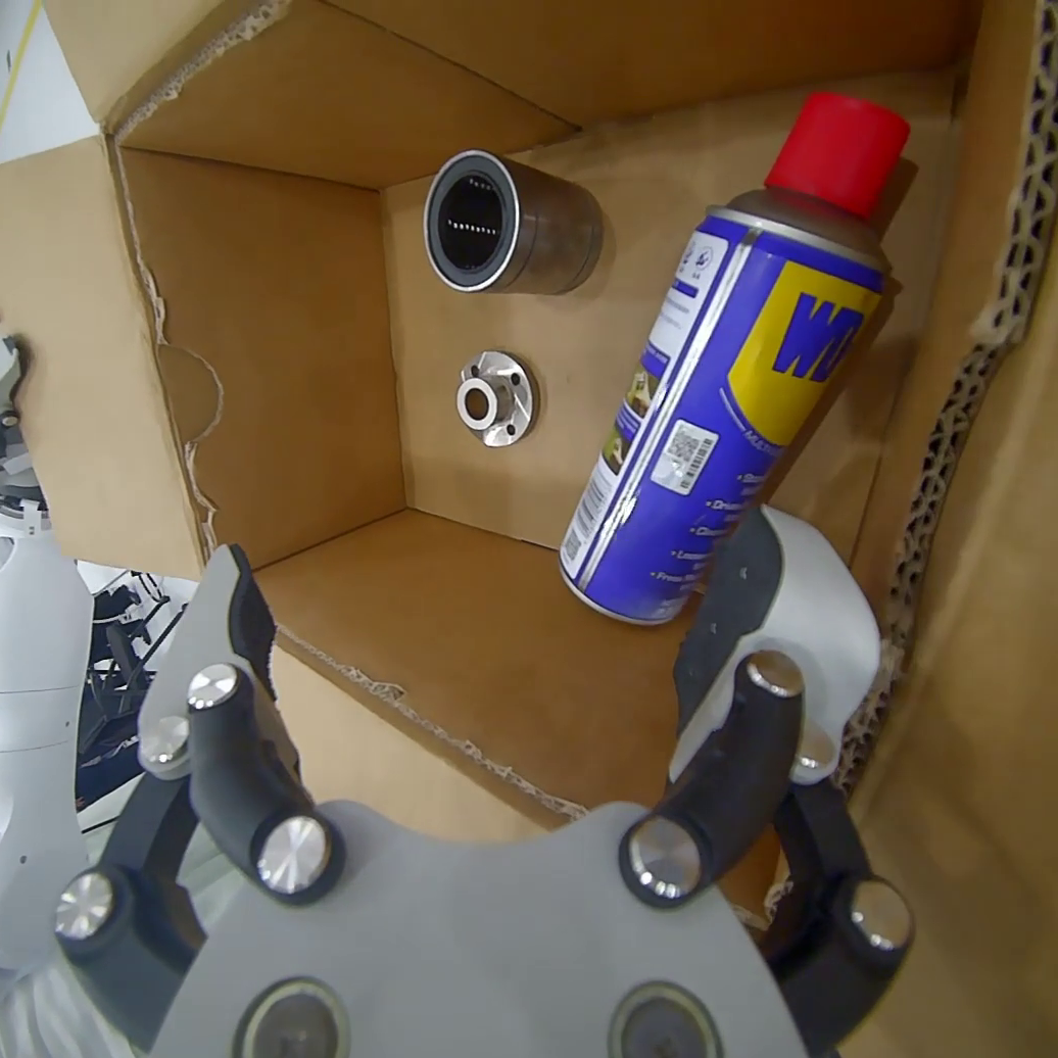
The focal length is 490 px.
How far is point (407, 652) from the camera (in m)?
0.20
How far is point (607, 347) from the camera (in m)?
0.21
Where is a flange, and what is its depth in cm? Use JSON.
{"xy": [495, 399], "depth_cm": 23.5}
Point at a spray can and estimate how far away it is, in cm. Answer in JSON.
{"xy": [744, 379], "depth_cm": 13.4}
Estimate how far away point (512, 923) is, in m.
0.05
